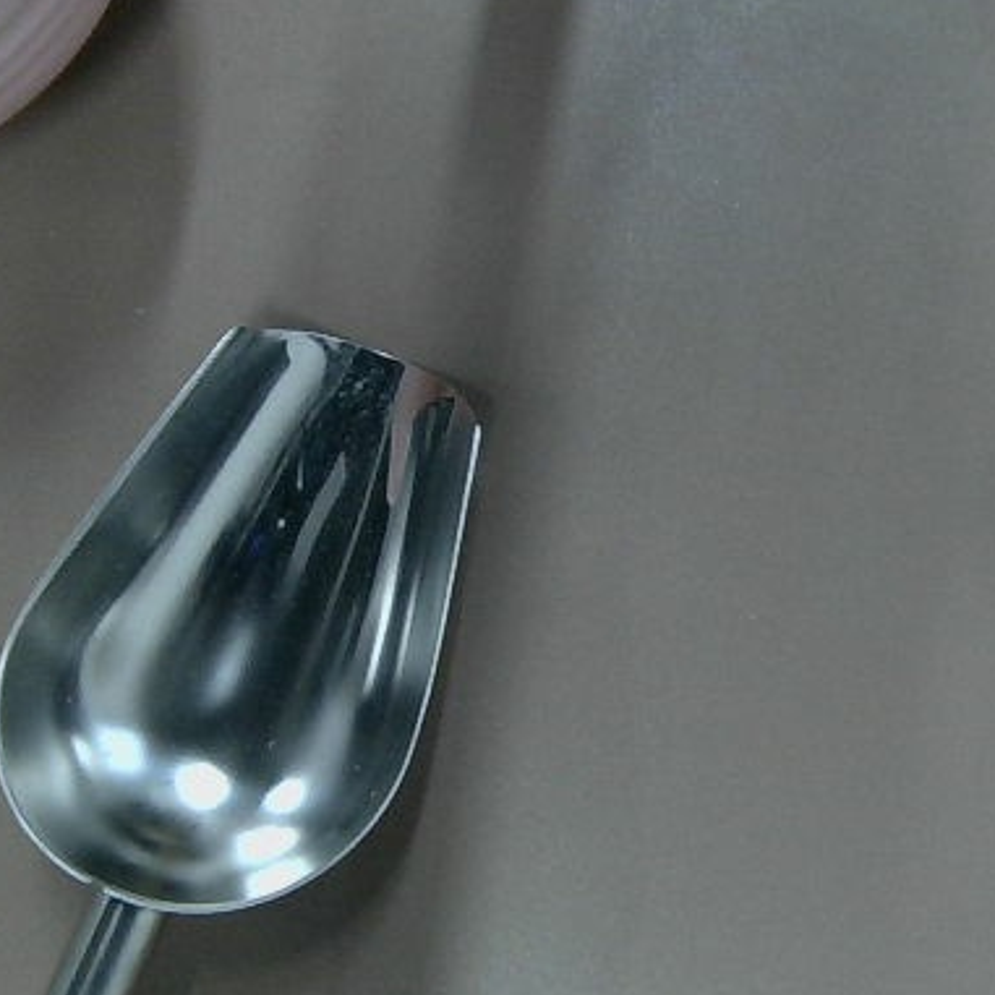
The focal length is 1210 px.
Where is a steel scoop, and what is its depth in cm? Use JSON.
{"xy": [238, 638], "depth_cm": 29.8}
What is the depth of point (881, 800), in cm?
31.9
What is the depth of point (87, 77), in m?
0.328
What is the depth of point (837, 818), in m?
0.318
